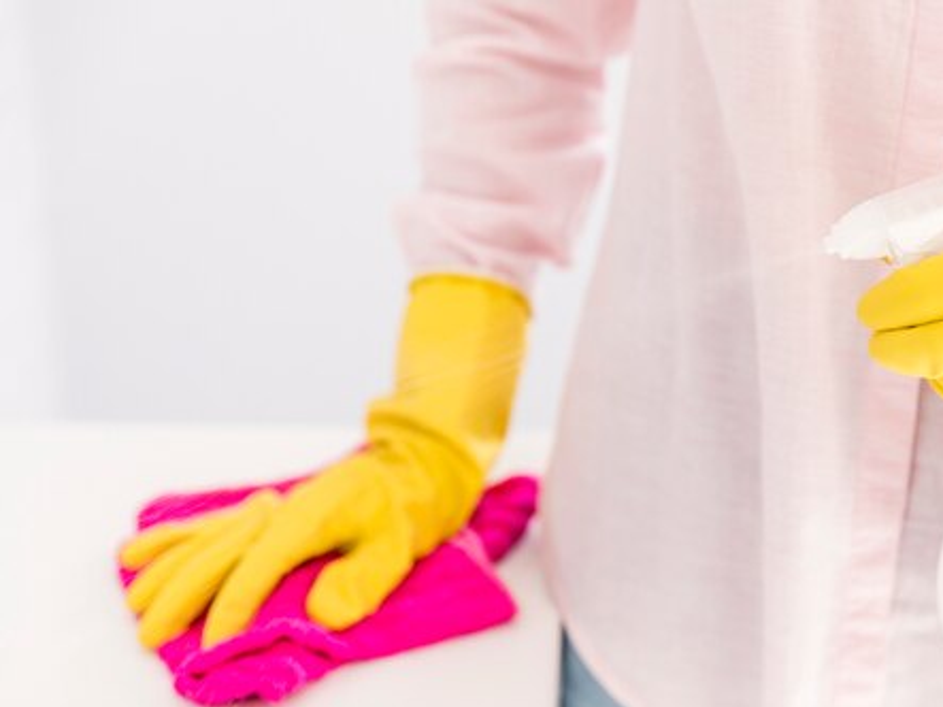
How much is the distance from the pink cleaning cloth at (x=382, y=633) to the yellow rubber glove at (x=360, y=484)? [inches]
3.4 in.
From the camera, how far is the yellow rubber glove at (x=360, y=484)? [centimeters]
123.8 cm.
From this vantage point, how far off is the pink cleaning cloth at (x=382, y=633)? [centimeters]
119.5 cm.
